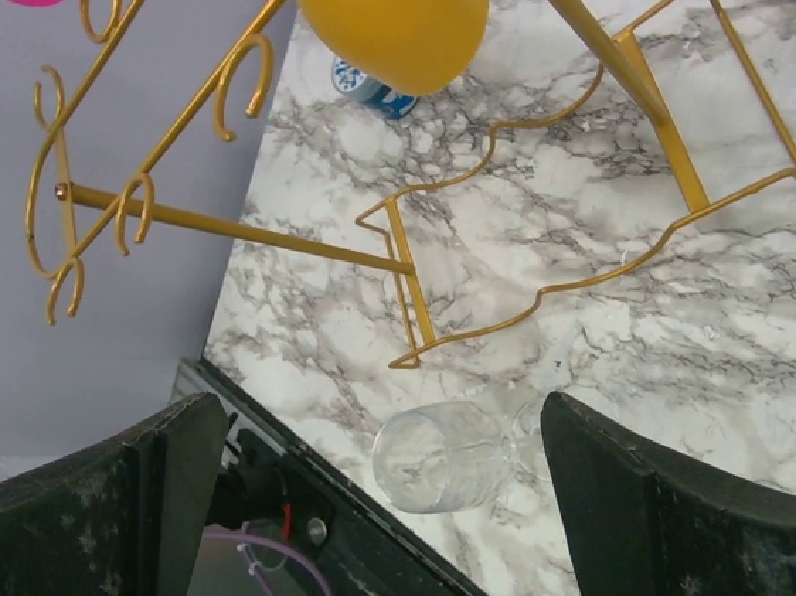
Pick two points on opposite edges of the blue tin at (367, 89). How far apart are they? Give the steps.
Actual size ≈ 8.8 cm
Edge pixels: (332, 71), (410, 111)
Size in pixels = √((410 − 332)² + (111 − 71)²) = 88 px
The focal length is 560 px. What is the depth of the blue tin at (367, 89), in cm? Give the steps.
Depth = focal length × actual size / size in pixels = 560 × 8.8 / 88 = 56.0 cm
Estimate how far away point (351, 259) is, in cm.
45.2
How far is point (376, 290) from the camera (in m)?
0.595
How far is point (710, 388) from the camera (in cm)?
38.0
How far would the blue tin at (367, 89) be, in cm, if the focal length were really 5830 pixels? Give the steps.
Depth = focal length × actual size / size in pixels = 5830 × 8.8 / 88 = 583.0 cm
